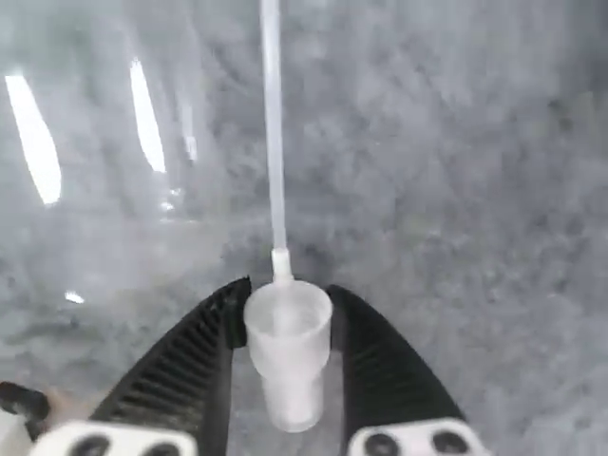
**Give me the range from the camera to the spot at pixel <224, 346>.**
Roughly 10.5 cm from the viewpoint.

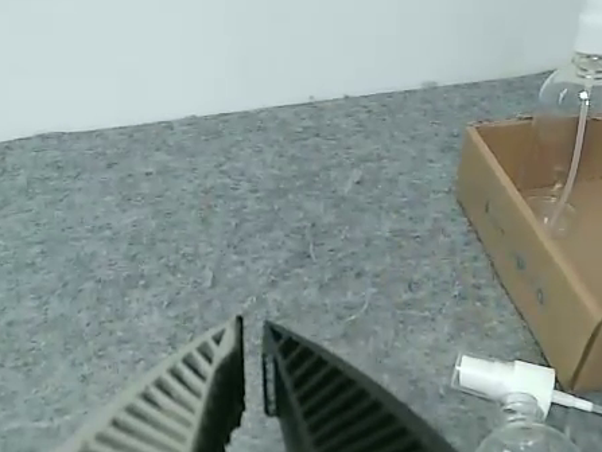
**Give me the range from the camera to the spot at pixel <119, 47>.**
Roughly 57.0 cm from the viewpoint.

